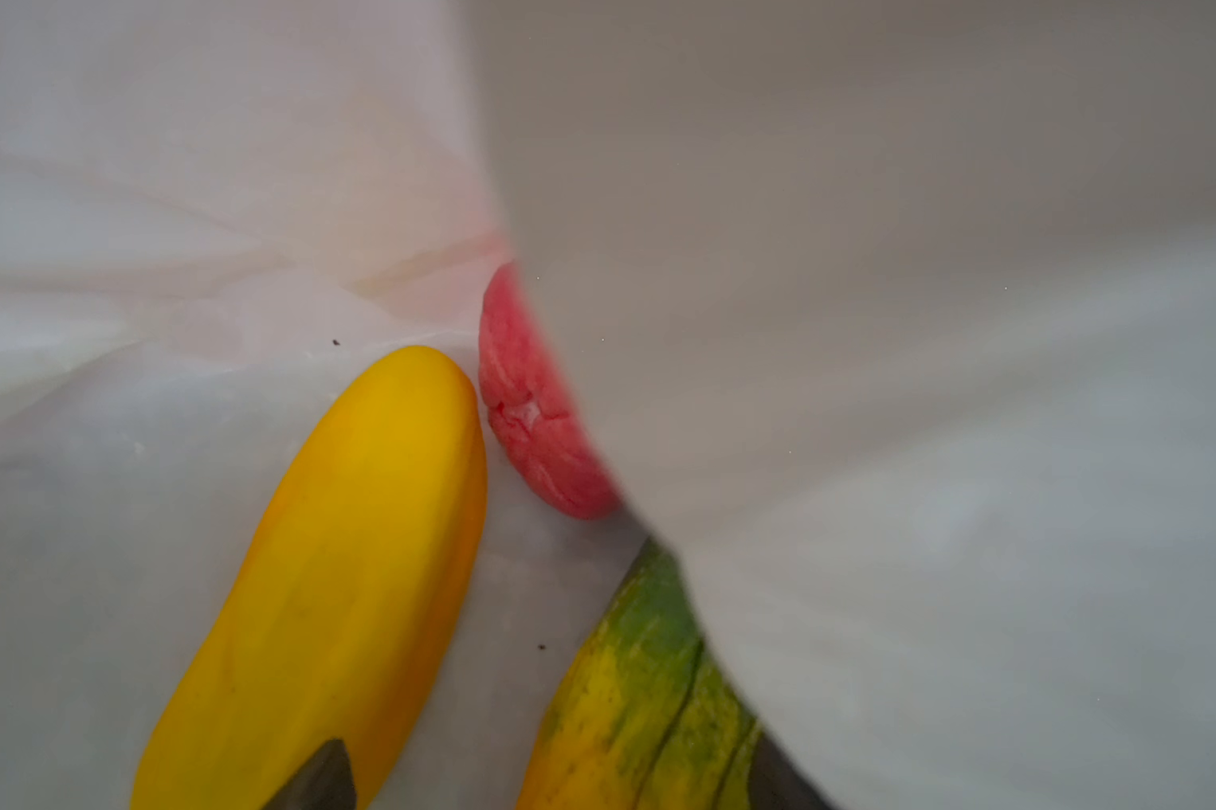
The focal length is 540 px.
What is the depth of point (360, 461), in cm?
13.3
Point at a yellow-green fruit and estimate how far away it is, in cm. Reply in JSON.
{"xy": [637, 780], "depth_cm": 11.7}
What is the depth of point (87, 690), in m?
0.148
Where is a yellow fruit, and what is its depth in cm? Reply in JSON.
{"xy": [340, 588], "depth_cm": 12.2}
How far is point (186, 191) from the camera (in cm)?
24.4
